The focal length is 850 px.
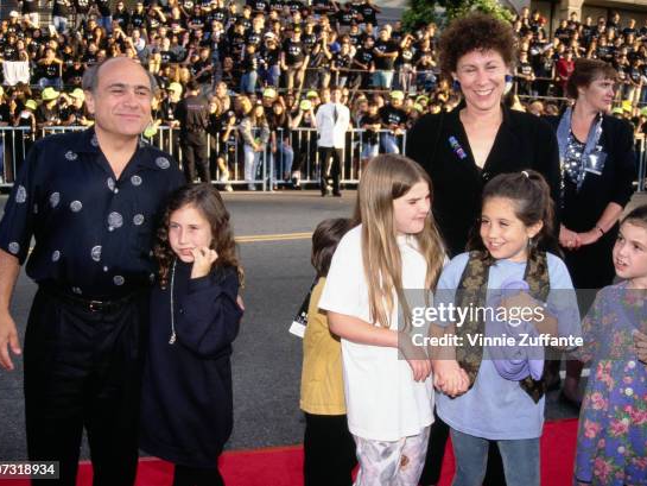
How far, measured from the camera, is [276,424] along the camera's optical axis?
441cm

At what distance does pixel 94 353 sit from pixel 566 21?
27.0m

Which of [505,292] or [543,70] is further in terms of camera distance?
[543,70]

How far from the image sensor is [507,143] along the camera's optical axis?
3377 millimetres

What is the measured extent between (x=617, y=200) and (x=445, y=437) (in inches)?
80.3

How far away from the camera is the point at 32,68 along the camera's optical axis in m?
16.9

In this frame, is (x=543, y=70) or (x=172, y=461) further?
(x=543, y=70)

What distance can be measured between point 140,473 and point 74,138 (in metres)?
1.62

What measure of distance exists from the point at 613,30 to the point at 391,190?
26.1m

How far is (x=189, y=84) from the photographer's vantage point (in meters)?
14.2

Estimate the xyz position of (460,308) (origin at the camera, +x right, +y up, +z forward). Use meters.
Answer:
(0.46, -0.22, 2.83)

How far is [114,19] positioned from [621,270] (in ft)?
58.4

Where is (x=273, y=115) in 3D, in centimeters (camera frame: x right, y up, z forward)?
(-90, 230, 1531)

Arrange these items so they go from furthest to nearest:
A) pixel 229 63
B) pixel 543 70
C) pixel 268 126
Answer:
pixel 543 70, pixel 229 63, pixel 268 126

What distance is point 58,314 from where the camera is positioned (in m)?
2.91

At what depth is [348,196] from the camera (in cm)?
1439

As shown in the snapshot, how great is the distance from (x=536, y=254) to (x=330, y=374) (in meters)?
0.87

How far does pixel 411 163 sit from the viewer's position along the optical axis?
2856mm

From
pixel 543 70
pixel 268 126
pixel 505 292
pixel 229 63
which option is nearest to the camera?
pixel 505 292

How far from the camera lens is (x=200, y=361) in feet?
9.84

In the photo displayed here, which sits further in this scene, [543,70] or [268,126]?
[543,70]

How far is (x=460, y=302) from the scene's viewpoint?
9.30ft

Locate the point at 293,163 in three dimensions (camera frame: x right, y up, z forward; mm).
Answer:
(-546, 1465, 15593)
